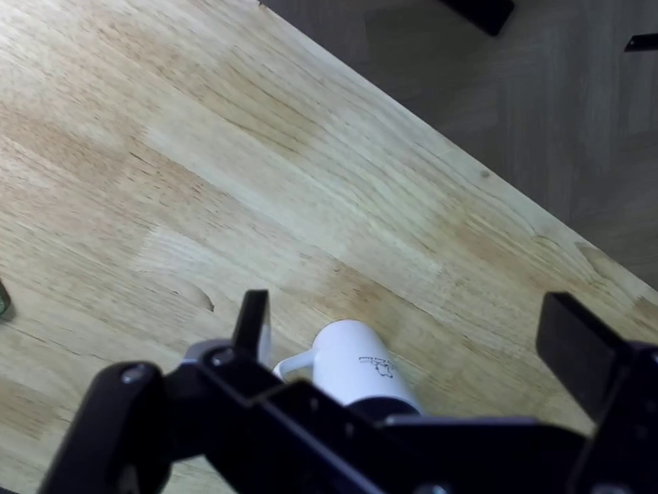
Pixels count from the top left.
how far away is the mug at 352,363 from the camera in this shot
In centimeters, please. The mug at 352,363 sits about 39.5 centimeters away.
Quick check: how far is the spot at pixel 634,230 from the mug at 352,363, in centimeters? approx 119.3 centimeters
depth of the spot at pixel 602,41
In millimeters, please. That's 1126 millimeters.
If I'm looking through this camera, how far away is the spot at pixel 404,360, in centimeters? About 50.1 centimeters from the camera.
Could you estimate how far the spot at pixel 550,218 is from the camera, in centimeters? Around 46.8 centimeters.
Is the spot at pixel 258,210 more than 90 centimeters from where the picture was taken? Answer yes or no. no
